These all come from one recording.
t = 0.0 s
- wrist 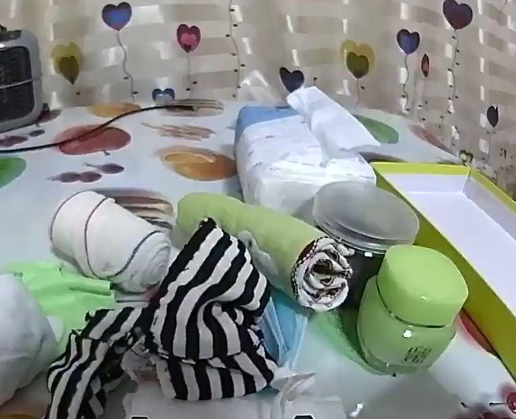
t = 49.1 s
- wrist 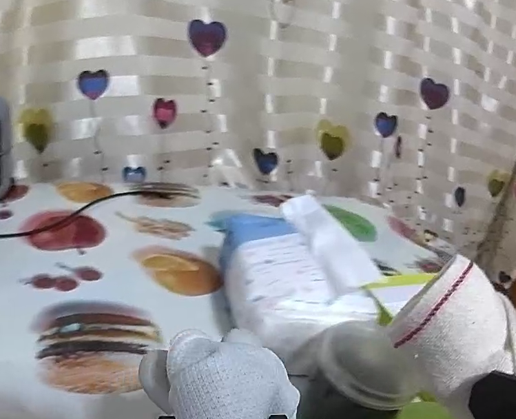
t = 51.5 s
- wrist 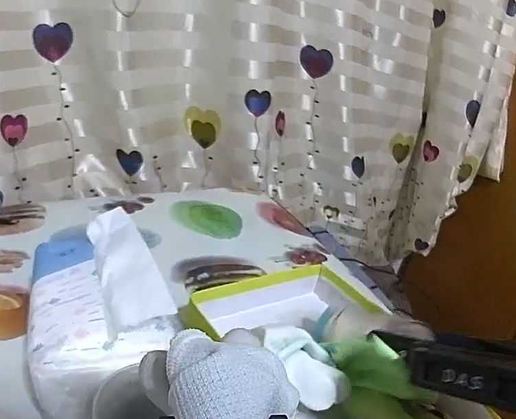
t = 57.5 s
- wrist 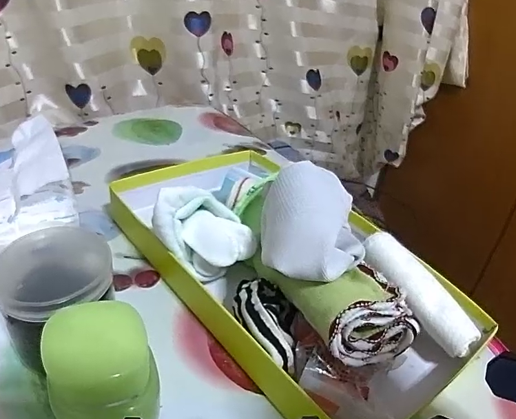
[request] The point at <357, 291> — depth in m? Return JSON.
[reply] {"estimate_m": 0.207}
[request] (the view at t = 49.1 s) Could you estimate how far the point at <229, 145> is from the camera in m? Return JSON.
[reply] {"estimate_m": 0.738}
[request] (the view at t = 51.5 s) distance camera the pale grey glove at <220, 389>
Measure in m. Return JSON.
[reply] {"estimate_m": 0.099}
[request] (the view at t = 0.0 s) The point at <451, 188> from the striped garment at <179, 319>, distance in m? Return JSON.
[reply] {"estimate_m": 0.394}
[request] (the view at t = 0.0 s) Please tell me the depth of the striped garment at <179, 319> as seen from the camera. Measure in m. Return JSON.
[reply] {"estimate_m": 0.153}
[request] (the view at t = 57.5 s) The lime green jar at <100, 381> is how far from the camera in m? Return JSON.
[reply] {"estimate_m": 0.150}
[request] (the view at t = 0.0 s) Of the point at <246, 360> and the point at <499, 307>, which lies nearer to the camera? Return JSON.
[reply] {"estimate": "point at <246, 360>"}
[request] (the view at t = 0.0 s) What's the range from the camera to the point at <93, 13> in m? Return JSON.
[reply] {"estimate_m": 0.583}
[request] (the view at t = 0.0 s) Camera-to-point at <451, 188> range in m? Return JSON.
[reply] {"estimate_m": 0.450}
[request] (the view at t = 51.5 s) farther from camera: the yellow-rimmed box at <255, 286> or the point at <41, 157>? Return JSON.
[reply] {"estimate": "point at <41, 157>"}
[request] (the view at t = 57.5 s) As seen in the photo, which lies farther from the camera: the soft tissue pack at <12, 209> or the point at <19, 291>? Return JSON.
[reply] {"estimate": "soft tissue pack at <12, 209>"}
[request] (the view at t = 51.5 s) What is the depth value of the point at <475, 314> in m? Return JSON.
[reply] {"estimate_m": 0.973}
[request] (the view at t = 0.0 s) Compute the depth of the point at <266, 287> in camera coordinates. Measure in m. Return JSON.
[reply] {"estimate_m": 0.197}
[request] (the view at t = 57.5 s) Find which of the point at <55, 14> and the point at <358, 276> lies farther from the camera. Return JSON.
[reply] {"estimate": "point at <55, 14>"}
